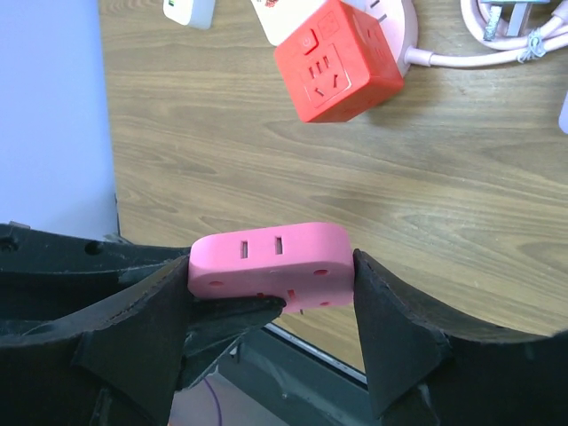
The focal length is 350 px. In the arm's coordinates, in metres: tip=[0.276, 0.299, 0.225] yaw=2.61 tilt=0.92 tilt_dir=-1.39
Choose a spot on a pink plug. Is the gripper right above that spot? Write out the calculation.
Pink plug: at (300, 264)
Spot straight below the gripper: (430, 196)
Error right in the image ~ 0.024 m, ignoring height (the point only appears left of the landing spot because of the viewpoint)
Error up in the image ~ 0.007 m, ignoring height (the point only appears below the landing spot because of the viewpoint)
Image right, in the arm's axes = (cos(yaw), sin(yaw)) = (cos(2.61), sin(2.61)) = (-0.862, 0.507)
Image up, in the arm's axes = (-sin(yaw), cos(yaw)) = (-0.507, -0.862)
Move = error right * image right + error up * image up = 0.024 * (-0.862, 0.507) + 0.007 * (-0.507, -0.862) = (-0.024, 0.006) m
New position = tip + move = (0.276, 0.299) + (-0.024, 0.006) = (0.252, 0.305) m
Distance to move = sqrt((-0.024)**2 + 0.006**2) = 0.025 m
Lined up (within 0.02 m)? 0.025 >= 0.02, so no
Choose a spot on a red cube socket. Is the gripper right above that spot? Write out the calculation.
Red cube socket: at (335, 62)
Spot straight below the gripper: (430, 196)
Error right in the image ~ -0.036 m
Error up in the image ~ 0.096 m
Image right, in the arm's axes = (cos(yaw), sin(yaw)) = (cos(2.61), sin(2.61)) = (-0.862, 0.507)
Image up, in the arm's axes = (-sin(yaw), cos(yaw)) = (-0.507, -0.862)
Move = error right * image right + error up * image up = -0.036 * (-0.862, 0.507) + 0.096 * (-0.507, -0.862) = (-0.018, -0.101) m
New position = tip + move = (0.276, 0.299) + (-0.018, -0.101) = (0.258, 0.198) m
Distance to move = sqrt((-0.018)**2 + (-0.101)**2) = 0.103 m
Lined up (within 0.02 m)? 0.103 >= 0.02, so no
